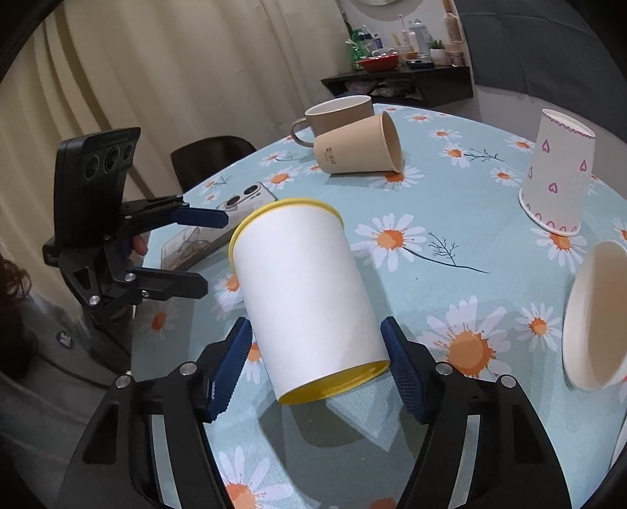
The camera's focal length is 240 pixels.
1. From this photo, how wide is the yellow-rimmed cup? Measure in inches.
Somewhere near 2.2 in.
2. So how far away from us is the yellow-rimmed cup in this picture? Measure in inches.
Roughly 3.5 in from the viewpoint.
